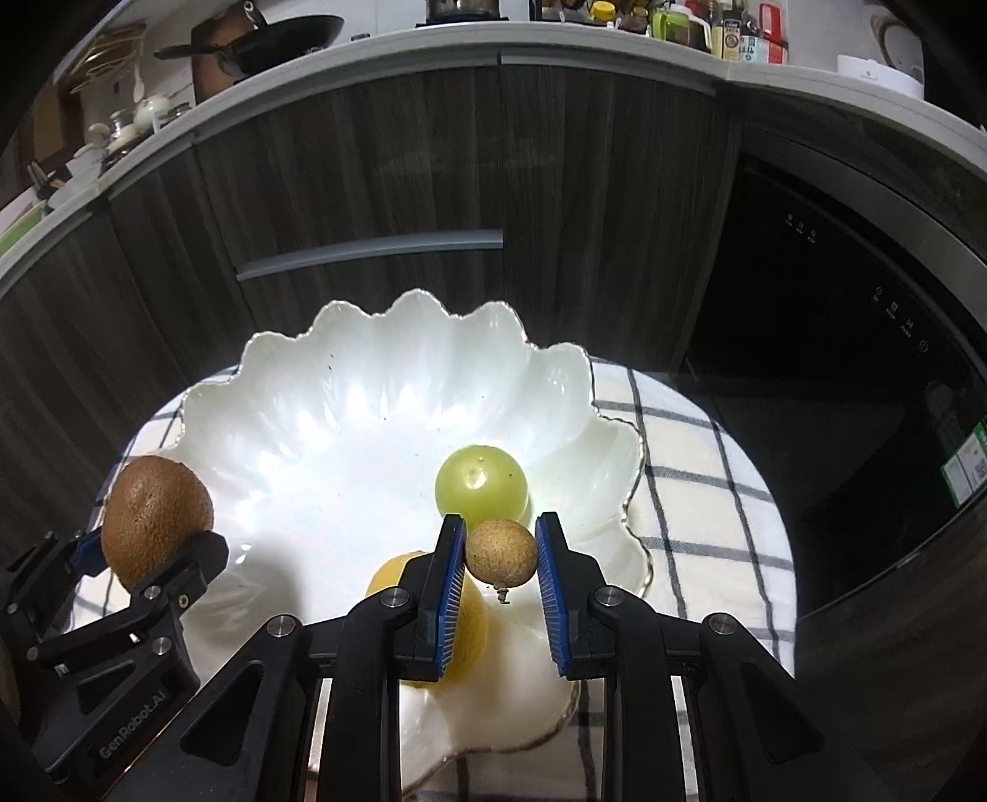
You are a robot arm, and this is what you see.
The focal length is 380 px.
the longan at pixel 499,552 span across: 2 cm
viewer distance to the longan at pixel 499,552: 11 cm
